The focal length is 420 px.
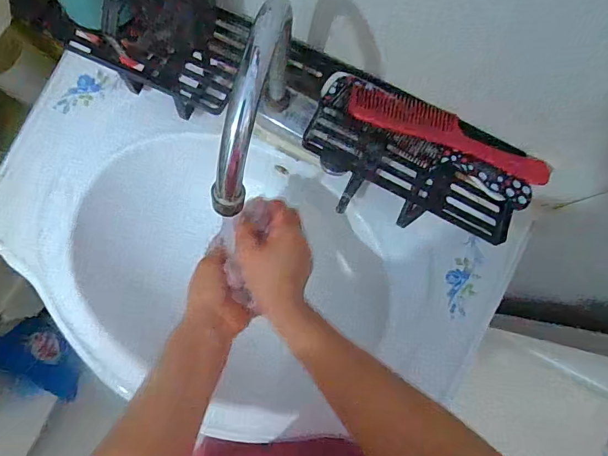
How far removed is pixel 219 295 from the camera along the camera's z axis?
1.307 ft

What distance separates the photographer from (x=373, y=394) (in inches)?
13.68

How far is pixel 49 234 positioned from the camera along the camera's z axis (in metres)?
0.491

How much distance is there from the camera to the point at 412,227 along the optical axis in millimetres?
509

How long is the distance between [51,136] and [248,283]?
30.8 cm

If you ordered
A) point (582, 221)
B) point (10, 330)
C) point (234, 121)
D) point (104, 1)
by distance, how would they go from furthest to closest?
point (10, 330) → point (582, 221) → point (104, 1) → point (234, 121)

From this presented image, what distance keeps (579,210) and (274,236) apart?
1.097 feet

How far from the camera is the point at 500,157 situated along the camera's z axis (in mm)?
407

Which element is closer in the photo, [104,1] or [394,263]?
[104,1]

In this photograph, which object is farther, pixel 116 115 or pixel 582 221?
pixel 116 115

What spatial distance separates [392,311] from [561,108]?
11.93 inches

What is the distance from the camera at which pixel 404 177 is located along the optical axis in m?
0.398

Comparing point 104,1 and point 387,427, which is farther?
point 104,1

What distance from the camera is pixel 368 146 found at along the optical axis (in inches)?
15.74

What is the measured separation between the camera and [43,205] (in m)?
0.494

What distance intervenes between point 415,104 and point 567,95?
0.638 feet

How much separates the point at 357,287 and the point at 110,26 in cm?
39.4

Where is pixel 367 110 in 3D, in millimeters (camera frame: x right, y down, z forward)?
(62, -114, 405)

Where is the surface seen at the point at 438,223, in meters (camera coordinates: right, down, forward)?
(0.163, -0.005, 0.506)

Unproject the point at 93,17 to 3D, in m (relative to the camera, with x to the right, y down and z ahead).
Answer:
(-0.198, -0.198, 0.392)

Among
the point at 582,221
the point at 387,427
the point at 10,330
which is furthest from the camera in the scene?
the point at 10,330

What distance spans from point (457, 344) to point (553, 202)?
0.657 feet

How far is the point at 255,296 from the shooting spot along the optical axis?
420 millimetres
